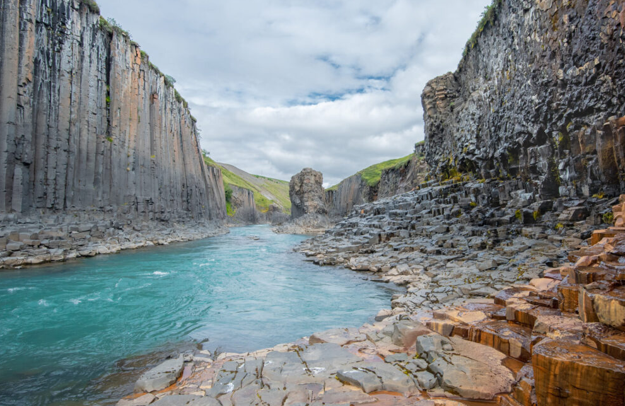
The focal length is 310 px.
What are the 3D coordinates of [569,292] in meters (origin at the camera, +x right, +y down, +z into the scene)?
(3.73, 1.31, 4.46)

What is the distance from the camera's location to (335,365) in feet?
15.4

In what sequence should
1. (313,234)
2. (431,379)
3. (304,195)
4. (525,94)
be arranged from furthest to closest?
(304,195) > (313,234) > (525,94) > (431,379)

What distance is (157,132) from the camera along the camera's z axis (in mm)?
34565

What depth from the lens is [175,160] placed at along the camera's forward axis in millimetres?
39008

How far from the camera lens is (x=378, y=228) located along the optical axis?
2355 cm

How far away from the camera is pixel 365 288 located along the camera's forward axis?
41.4 feet

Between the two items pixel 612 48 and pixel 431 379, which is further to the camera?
pixel 612 48

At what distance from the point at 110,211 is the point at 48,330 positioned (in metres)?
20.9

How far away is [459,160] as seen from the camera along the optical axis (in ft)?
81.1

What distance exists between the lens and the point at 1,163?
1884 cm

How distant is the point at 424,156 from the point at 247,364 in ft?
118

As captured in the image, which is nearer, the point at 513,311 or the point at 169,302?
the point at 513,311

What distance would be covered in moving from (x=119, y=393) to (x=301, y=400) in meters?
3.49

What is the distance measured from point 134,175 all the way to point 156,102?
996 cm

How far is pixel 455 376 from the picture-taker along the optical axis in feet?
12.4

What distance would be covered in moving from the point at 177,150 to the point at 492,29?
35.7 metres

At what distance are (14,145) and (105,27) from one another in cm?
1438

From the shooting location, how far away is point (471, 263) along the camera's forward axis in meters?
12.6

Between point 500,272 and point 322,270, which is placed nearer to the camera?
point 500,272

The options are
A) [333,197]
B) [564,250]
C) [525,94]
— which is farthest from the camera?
[333,197]

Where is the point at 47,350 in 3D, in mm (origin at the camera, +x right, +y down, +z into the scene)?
(-6164, 3444, 7146)

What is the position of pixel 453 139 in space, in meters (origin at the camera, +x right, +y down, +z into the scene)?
(13.21, -5.98, 28.69)
